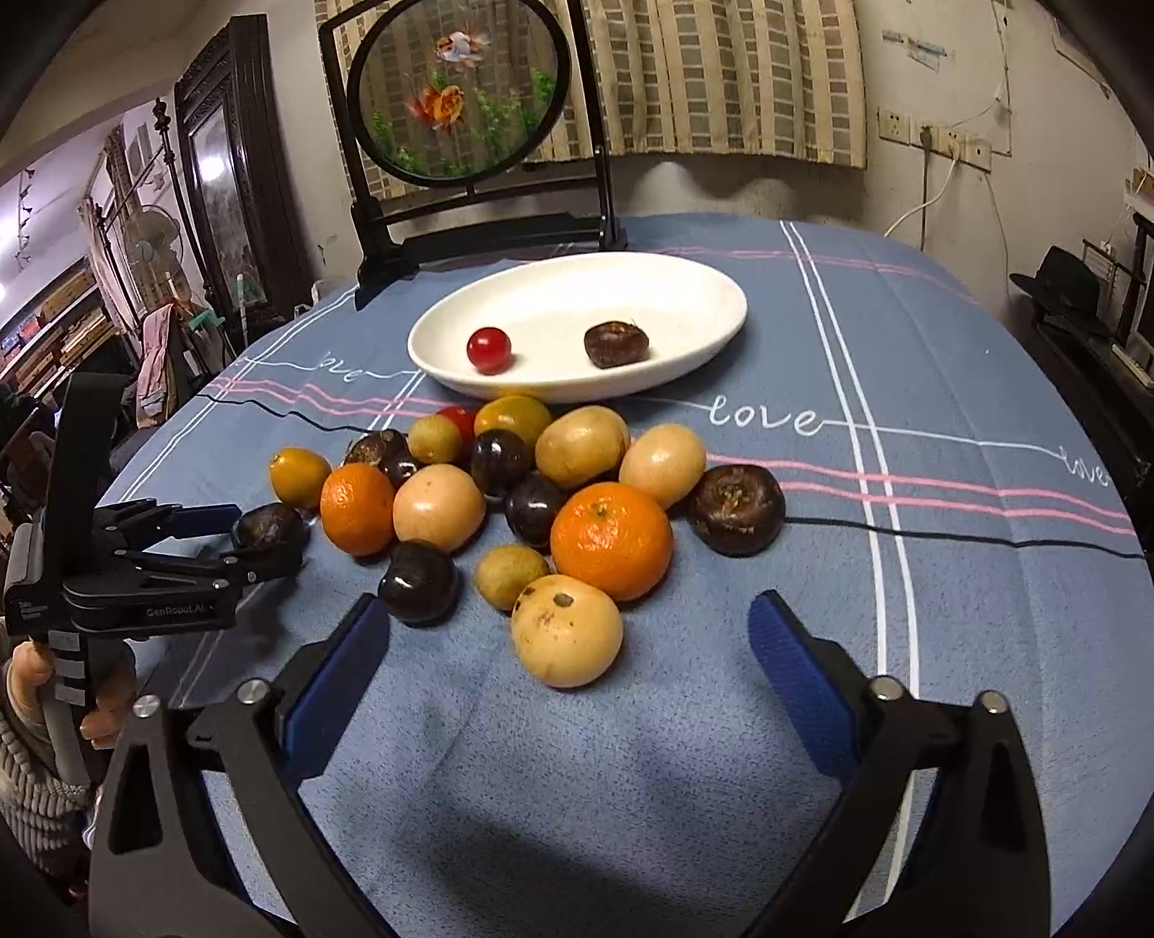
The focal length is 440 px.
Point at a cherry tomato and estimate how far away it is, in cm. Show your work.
Pixel: (490, 350)
Opposite edges: (467, 351), (511, 351)
Size in the image = 511 − 467 = 44 px
Actual size ≈ 3.1 cm
Distance from the camera = focal length × actual size ÷ size in the image = 440 × 3.1 ÷ 44 = 31.0 cm
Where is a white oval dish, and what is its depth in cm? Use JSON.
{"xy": [686, 304], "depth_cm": 34.0}
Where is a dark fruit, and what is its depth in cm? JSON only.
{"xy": [735, 503], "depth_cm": 17.3}
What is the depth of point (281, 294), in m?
1.300
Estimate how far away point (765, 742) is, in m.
0.113
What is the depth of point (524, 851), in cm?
9.8
